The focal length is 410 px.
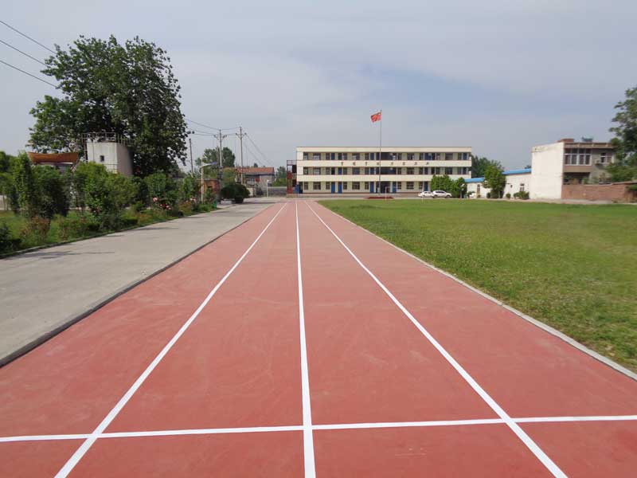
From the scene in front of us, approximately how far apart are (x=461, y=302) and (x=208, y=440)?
5.71m

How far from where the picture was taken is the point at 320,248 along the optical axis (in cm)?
1544

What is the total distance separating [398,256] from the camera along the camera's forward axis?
13.5 m

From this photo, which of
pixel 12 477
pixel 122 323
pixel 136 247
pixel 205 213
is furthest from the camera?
pixel 205 213

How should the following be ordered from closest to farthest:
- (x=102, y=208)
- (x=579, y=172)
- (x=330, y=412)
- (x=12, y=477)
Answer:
(x=12, y=477) → (x=330, y=412) → (x=102, y=208) → (x=579, y=172)

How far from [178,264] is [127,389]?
8.02 meters

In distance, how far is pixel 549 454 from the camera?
3451 mm

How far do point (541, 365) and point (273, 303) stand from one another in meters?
4.61

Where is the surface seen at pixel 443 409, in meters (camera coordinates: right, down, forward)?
(1.26, 1.71, 4.16)

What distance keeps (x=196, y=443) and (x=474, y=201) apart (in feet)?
218

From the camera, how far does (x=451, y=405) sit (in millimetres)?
4238

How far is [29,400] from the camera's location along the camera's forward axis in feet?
14.6

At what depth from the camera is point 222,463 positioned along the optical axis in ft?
11.1

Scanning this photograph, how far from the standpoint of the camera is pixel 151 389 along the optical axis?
4641mm

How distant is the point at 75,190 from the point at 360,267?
2017cm

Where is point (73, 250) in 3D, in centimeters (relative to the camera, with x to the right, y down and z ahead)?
(-874, 41, 1481)

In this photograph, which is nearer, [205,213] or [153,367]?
[153,367]

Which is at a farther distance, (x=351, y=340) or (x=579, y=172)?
(x=579, y=172)

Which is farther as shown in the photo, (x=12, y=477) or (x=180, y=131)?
(x=180, y=131)

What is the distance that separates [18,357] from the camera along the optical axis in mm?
5559

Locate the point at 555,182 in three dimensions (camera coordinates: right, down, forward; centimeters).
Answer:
(3314, -797, 5803)

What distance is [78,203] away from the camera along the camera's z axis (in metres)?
24.2

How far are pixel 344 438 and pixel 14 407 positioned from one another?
3426 millimetres
